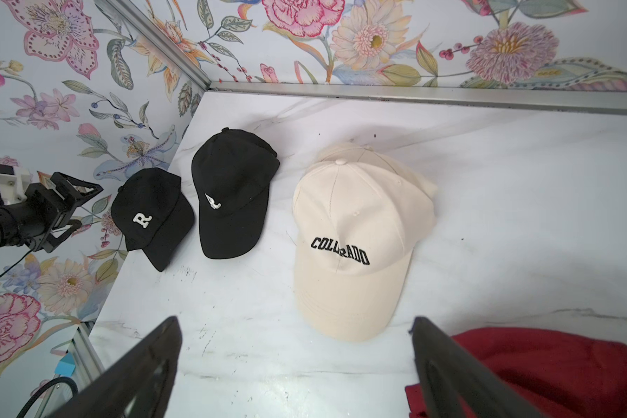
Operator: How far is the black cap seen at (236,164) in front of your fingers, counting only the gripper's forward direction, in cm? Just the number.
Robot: 33.3
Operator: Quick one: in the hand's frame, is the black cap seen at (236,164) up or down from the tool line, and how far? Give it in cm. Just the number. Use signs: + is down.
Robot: +4.7
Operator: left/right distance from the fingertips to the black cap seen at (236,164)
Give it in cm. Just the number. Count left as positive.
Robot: +10.7
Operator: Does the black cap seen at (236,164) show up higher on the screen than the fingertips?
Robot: yes
